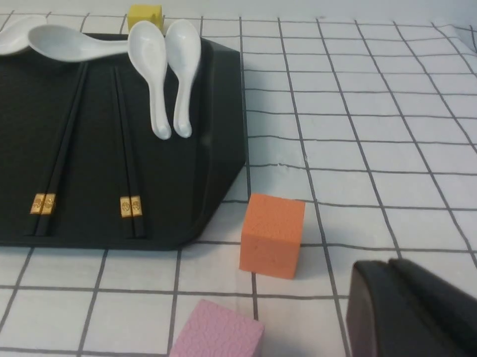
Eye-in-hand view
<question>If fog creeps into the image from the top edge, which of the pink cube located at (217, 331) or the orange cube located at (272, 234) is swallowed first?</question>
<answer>the orange cube</answer>
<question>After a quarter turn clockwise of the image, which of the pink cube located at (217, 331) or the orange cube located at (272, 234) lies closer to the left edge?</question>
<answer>the pink cube</answer>
